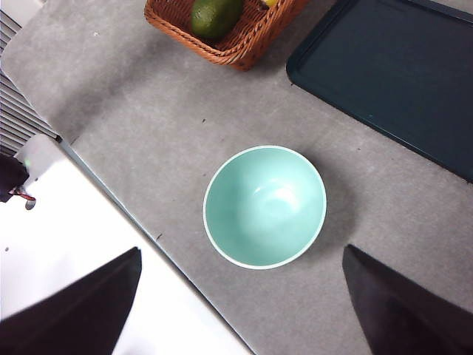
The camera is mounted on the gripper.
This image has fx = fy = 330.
Q: How much is the width of the teal bowl at (264, 206)?
A: 11.7cm.
Q: Give me the depth of the teal bowl at (264, 206).
A: 36.4cm.
Q: How far does the avocado at (213, 14) lie from the point of view of this shot?
A: 41.7cm.
